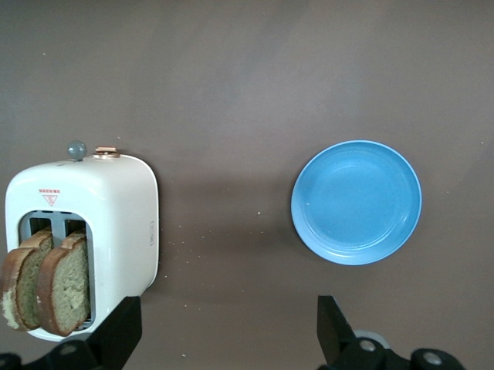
Q1. Using the camera's axis convention (x right, y down, z forward), give the vector in centimetres that goes from the gripper's fingertips to the toaster.
A1. [-15.5, -5.8, 17.4]

Q2. Relative to the point where the closed fingertips meet, find the position of the bread slice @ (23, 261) along the camera axes x right, y down, z forward. Give the answer in centimetres.
A2. [-22.6, 1.5, 14.5]

